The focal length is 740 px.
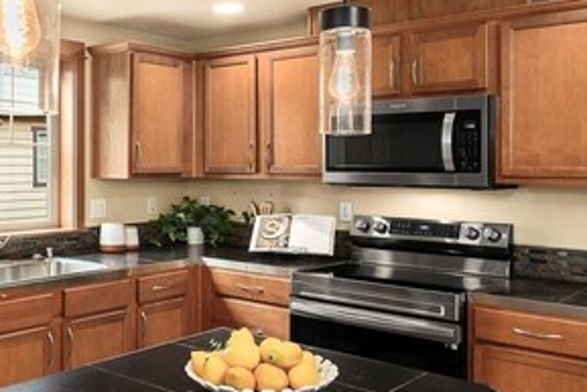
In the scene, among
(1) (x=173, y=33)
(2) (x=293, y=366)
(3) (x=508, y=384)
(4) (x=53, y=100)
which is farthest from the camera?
(1) (x=173, y=33)

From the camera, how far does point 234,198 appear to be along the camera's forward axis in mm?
4851

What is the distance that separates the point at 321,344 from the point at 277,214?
1.18 meters

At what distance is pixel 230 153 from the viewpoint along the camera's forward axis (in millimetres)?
4476

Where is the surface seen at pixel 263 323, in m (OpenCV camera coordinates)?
(-0.17, 0.68, 3.89)

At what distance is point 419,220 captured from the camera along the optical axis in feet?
13.3

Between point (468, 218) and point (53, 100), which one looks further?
point (468, 218)

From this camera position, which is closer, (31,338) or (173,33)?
(31,338)

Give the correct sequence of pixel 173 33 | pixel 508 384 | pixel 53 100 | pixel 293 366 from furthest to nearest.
pixel 173 33 > pixel 508 384 > pixel 293 366 > pixel 53 100

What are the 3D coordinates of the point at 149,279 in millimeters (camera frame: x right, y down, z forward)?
(-772, 446, 3853)

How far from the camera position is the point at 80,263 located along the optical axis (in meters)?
3.92

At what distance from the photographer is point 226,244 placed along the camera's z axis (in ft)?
15.6

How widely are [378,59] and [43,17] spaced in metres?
2.70

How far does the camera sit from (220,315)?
13.4 feet

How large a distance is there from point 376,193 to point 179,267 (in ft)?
3.84

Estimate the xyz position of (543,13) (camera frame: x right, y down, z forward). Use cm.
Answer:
(105, -78, 344)

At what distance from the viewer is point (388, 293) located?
342cm

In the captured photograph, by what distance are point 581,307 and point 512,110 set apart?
95cm

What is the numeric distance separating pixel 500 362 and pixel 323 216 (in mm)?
1493

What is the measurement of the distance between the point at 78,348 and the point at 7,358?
16.1 inches

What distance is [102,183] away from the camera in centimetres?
443

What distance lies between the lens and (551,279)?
3.68 metres

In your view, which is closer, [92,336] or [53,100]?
[53,100]
